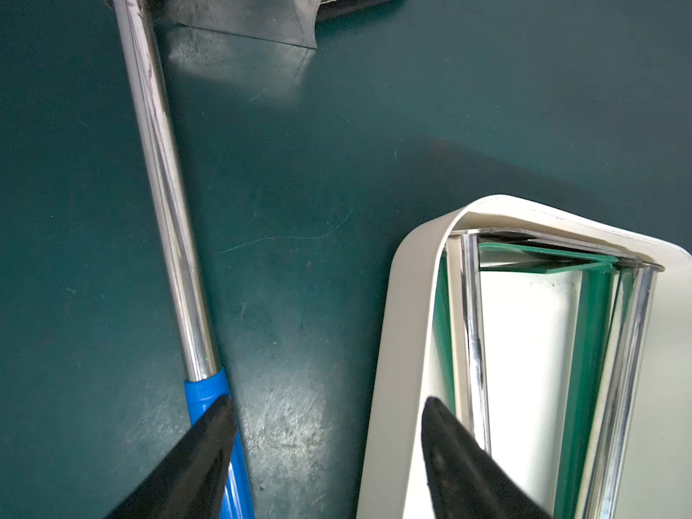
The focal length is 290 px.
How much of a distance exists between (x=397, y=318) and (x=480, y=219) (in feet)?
0.272

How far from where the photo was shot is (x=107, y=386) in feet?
0.593

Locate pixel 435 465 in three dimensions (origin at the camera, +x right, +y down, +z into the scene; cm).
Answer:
(2.5, 5.5, 8.6)

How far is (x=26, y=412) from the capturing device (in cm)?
16.7

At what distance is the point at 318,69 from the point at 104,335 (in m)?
0.237

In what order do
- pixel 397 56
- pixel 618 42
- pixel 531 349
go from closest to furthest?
pixel 397 56, pixel 531 349, pixel 618 42

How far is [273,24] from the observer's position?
0.216 meters

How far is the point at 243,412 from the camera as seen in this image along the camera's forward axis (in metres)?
0.205

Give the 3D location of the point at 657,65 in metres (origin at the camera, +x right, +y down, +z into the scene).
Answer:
(0.352, -0.207, 0.347)

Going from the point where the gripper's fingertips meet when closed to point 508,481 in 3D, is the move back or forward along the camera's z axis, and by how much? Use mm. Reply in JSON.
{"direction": "back", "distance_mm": 33}

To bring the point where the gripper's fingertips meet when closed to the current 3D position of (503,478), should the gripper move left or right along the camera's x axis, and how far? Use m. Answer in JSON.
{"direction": "right", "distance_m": 0.038}

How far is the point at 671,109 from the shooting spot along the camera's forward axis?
351mm

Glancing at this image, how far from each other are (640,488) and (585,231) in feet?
0.723

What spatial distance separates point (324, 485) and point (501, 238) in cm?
21.5

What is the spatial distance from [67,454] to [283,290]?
163 millimetres

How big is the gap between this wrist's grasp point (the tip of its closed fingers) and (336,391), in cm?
13.7

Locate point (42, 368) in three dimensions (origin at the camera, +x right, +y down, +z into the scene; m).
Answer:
(-0.189, 0.064, 0.170)

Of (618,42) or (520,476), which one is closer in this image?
(520,476)

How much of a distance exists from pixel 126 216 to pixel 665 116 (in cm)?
54.7

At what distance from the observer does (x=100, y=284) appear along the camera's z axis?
0.181 m

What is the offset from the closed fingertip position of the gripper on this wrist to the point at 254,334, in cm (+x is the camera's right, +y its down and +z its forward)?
(-6.2, 0.3, 11.2)

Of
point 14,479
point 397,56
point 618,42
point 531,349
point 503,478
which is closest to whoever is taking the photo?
point 503,478

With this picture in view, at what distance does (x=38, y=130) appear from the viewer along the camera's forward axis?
0.567 feet

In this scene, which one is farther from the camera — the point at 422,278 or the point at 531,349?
the point at 531,349

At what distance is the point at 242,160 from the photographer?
0.210 metres

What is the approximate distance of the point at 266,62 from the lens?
217 millimetres

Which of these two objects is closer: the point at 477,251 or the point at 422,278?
the point at 422,278
